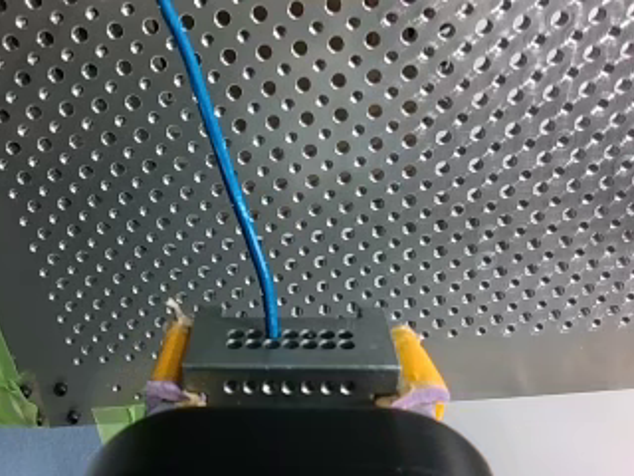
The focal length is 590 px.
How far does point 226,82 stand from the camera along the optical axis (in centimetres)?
34.4

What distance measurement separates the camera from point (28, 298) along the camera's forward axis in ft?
1.356

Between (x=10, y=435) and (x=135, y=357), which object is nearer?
(x=135, y=357)

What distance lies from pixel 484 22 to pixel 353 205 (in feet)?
0.418

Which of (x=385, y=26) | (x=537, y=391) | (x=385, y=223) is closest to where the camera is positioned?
(x=385, y=26)

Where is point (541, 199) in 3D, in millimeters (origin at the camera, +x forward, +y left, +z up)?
(387, -141, 24)

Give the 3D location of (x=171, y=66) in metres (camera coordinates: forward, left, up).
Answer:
(0.338, 0.083, 0.097)

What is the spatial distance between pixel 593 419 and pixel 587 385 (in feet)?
0.126

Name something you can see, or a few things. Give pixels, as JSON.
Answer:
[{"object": "connector", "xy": [292, 369]}]

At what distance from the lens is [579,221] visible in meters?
0.395

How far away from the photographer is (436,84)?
0.348 m

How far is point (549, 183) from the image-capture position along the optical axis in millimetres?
381

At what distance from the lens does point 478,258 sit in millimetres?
407

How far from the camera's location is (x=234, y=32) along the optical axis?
1.084 ft

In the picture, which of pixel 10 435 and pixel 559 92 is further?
pixel 10 435

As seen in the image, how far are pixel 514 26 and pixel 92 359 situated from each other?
0.362m

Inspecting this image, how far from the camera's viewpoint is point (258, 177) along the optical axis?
1.225ft

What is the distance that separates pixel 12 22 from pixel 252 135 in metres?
0.144
